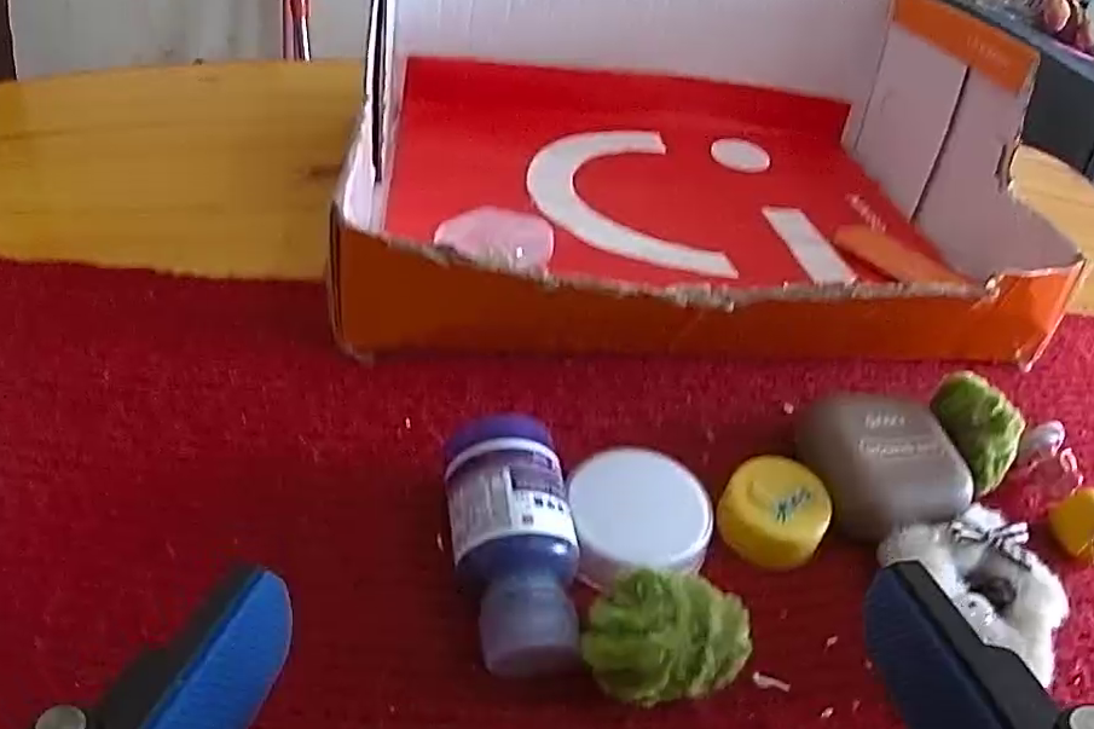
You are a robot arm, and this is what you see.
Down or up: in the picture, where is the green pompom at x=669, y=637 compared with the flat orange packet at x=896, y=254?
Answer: down
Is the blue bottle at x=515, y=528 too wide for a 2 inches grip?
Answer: No
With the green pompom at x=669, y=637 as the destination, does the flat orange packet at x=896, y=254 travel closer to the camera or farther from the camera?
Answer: closer
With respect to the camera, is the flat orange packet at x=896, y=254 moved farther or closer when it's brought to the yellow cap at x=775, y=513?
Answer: closer
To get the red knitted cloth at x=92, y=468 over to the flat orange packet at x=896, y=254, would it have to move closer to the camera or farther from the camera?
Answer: farther
